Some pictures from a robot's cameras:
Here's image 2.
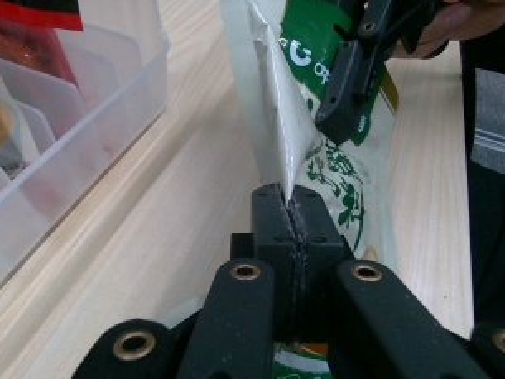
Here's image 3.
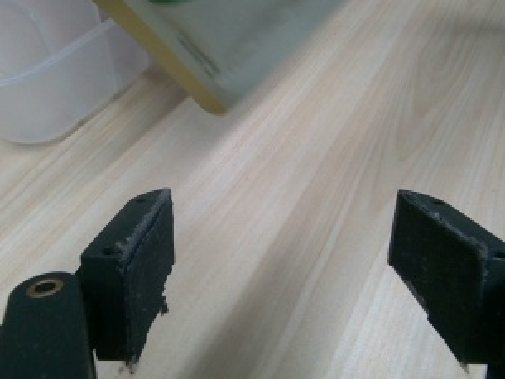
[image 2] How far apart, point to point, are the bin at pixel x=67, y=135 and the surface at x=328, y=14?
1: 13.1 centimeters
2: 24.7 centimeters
1
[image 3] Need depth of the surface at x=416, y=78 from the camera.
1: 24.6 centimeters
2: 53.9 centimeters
1
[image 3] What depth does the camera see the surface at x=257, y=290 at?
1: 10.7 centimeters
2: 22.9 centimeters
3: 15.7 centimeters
3
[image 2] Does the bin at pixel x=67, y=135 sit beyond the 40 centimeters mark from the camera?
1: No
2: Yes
1
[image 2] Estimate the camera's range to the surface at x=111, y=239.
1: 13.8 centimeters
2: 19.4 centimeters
2
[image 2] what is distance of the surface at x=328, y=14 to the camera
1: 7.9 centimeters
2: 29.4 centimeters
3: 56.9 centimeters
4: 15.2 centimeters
4
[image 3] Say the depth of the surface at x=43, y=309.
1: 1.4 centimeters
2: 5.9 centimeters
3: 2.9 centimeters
2
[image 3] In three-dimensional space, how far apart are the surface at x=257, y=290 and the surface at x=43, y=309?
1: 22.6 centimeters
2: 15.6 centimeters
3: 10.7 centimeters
3
